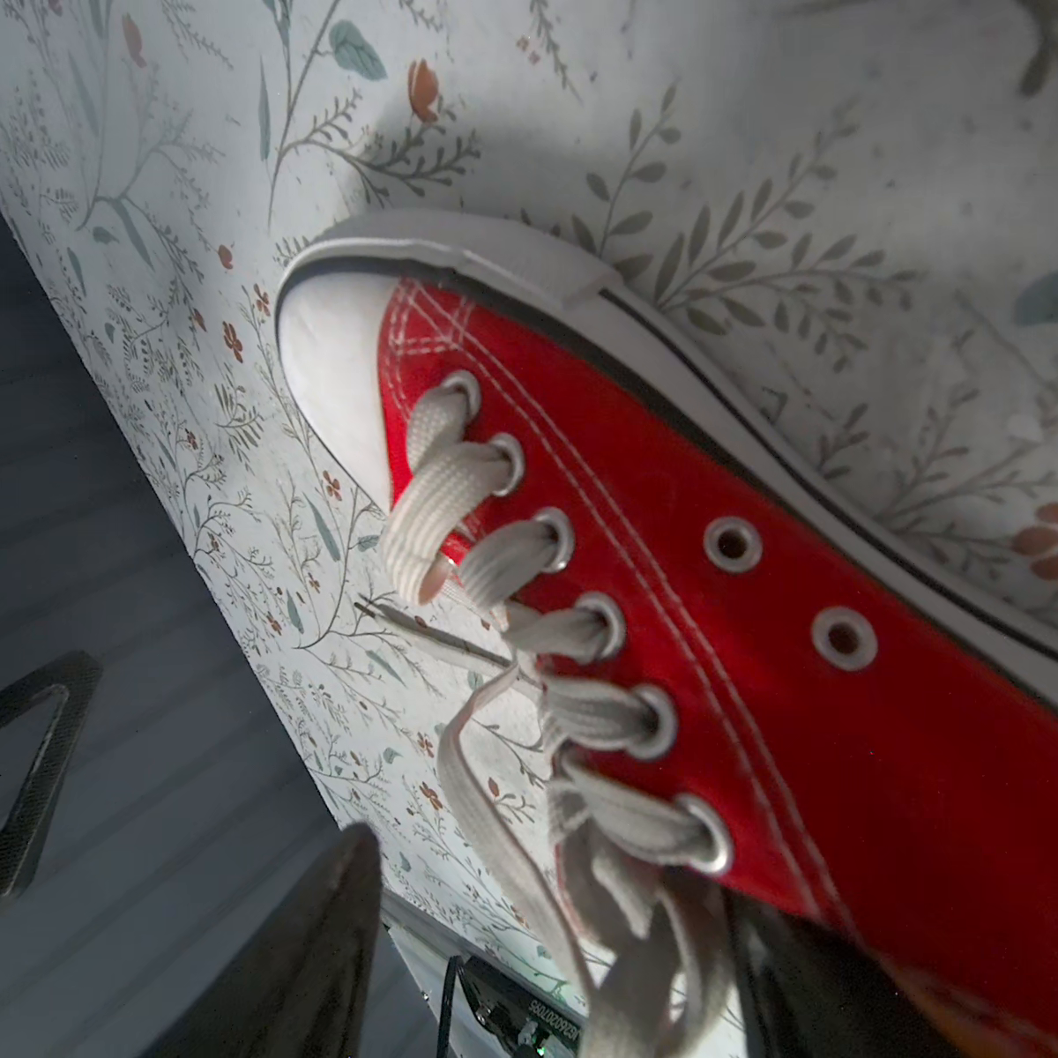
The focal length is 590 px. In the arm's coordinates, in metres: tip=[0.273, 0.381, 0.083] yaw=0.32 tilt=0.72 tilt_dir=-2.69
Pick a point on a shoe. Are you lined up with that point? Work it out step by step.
Shoe: pixel (883, 733)
Going straight down, the gripper lands at: (562, 857)
Offset right in the image ~ 0.033 m
Offset up in the image ~ 0.032 m
Image right, in the arm's axes = (cos(yaw), sin(yaw)) = (cos(0.32), sin(0.32)) = (0.949, 0.315)
Image up, in the arm's axes = (-sin(yaw), cos(yaw)) = (-0.315, 0.949)
Move = offset right * image right + offset up * image up = 0.033 * (0.949, 0.315) + 0.032 * (-0.315, 0.949) = (0.021, 0.041) m
Target = tip + move = (0.273, 0.381) + (0.021, 0.041) = (0.294, 0.422) m
Distance to move = sqrt(0.021**2 + 0.041**2) = 0.046 m
Lined up (within 0.02 m)? 0.046 >= 0.02, so no
